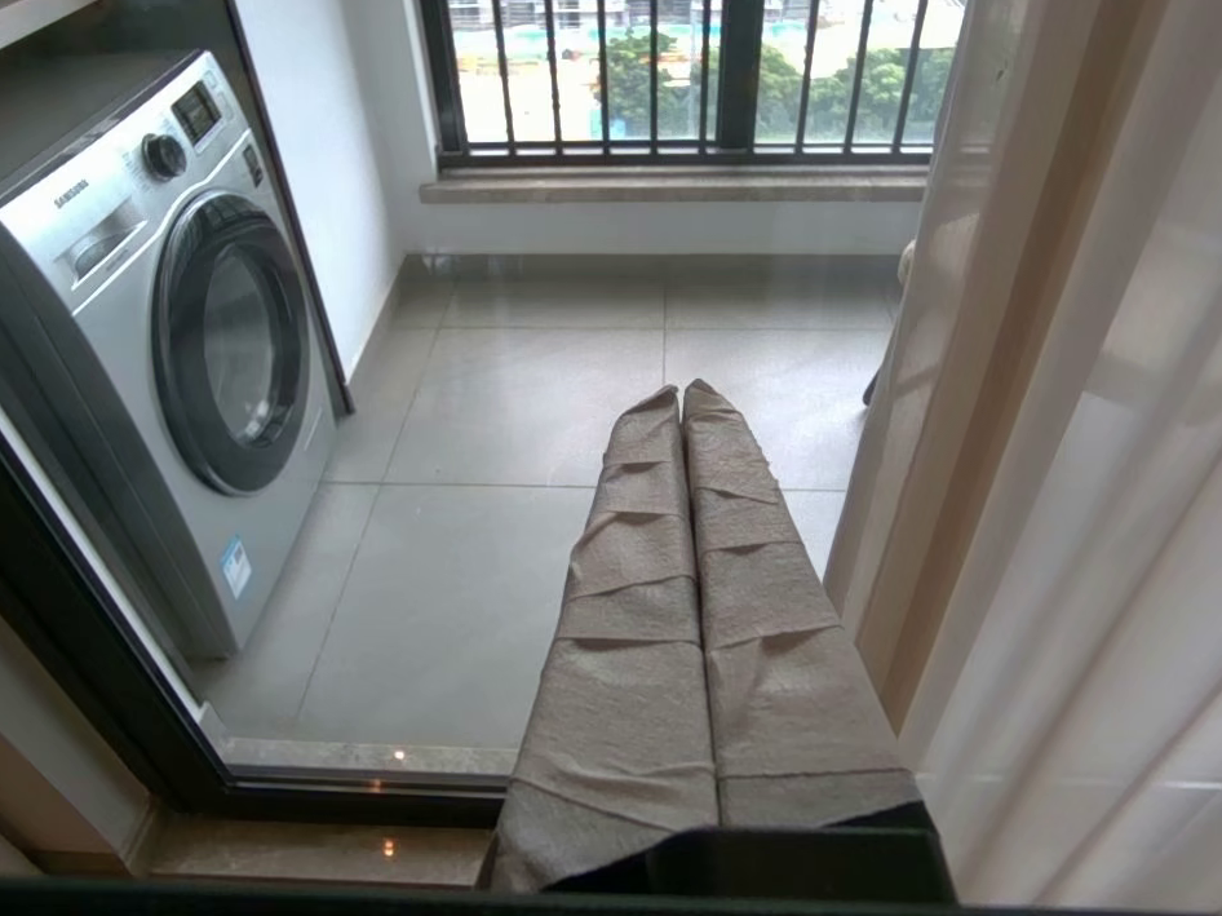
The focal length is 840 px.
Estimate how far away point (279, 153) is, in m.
1.44
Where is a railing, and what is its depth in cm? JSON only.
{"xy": [587, 74], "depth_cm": 191.7}
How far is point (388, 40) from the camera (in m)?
1.78
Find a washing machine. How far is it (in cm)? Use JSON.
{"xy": [70, 171], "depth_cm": 95.0}
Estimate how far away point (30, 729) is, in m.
0.93
